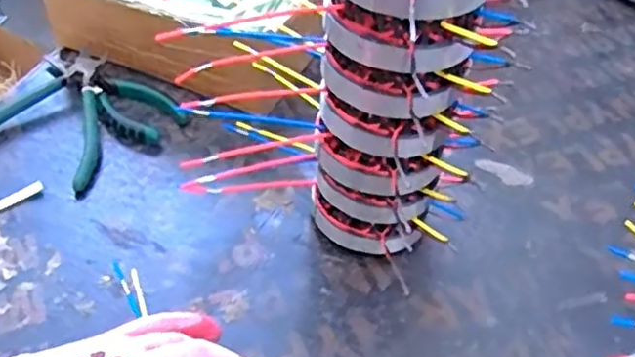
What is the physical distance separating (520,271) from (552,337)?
0.051 m

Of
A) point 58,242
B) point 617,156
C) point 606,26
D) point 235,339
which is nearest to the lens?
point 235,339

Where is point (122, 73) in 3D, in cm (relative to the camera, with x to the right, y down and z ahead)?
(-18.4, -9.8, 60.6)

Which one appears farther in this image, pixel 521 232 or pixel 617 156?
pixel 617 156

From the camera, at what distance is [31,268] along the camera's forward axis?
460mm

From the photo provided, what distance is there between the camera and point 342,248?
0.493 m

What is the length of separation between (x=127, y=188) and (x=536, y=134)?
13.85 inches

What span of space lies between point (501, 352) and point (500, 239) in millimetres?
93

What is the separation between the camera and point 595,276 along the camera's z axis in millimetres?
492

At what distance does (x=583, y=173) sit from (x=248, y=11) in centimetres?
31.5

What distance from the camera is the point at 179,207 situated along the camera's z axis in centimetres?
50.5

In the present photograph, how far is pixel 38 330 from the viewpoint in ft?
1.407

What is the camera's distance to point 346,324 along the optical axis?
44.7 centimetres

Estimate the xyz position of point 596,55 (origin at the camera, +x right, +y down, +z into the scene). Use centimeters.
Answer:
(28.1, -12.5, 68.6)

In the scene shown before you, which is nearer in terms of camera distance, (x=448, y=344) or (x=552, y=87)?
(x=448, y=344)

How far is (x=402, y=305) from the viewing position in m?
0.464

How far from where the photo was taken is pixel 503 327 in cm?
45.6

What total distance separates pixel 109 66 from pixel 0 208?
17.6cm

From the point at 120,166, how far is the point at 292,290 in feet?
0.584

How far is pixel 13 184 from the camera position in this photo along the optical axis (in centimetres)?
50.2

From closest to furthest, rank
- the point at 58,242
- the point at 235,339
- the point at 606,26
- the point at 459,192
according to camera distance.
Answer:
the point at 235,339 < the point at 58,242 < the point at 459,192 < the point at 606,26

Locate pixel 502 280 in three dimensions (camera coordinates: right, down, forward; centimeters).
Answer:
(12.9, 7.0, 48.0)

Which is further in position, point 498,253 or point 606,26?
point 606,26
